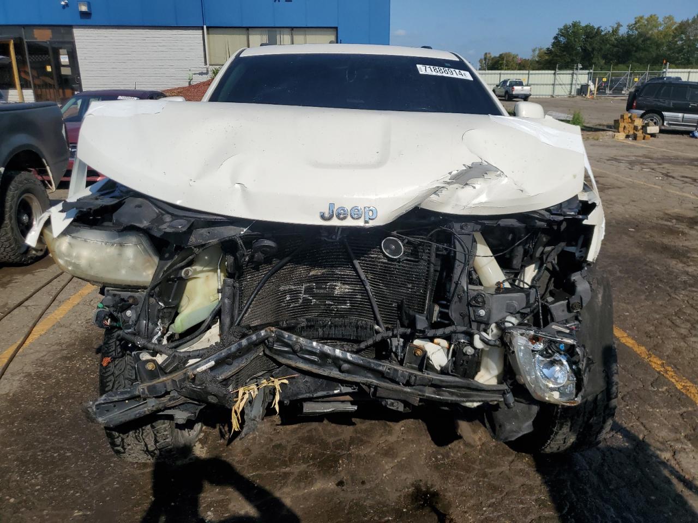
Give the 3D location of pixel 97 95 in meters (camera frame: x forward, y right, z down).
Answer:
(9.01, -4.26, -2.81)

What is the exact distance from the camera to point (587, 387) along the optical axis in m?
2.24

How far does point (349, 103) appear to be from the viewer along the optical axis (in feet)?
10.2

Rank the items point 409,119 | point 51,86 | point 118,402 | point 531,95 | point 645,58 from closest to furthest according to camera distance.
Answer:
point 118,402, point 409,119, point 51,86, point 531,95, point 645,58

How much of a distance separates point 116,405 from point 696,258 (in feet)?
18.6

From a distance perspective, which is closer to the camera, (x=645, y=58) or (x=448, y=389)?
(x=448, y=389)

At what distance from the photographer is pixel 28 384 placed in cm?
324

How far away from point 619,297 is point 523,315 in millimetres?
2730

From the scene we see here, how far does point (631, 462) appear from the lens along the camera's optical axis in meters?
2.61

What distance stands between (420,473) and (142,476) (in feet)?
4.37

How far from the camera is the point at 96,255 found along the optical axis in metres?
2.13

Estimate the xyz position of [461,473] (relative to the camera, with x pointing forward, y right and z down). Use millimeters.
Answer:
(2576, 542, 1025)

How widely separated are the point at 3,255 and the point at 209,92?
2863 millimetres

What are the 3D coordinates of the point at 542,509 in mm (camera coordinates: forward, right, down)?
(2352, 854, 1097)

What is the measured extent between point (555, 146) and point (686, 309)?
8.98 ft

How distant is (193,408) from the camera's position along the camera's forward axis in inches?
84.2

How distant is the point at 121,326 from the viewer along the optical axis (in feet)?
7.30

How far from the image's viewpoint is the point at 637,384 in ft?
10.6

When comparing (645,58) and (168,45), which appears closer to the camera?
(168,45)

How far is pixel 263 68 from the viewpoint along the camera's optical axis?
11.4 ft

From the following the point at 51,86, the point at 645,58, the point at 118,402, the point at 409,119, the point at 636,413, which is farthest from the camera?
the point at 645,58

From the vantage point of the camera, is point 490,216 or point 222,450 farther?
point 222,450

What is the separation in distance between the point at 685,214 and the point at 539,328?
6448 mm
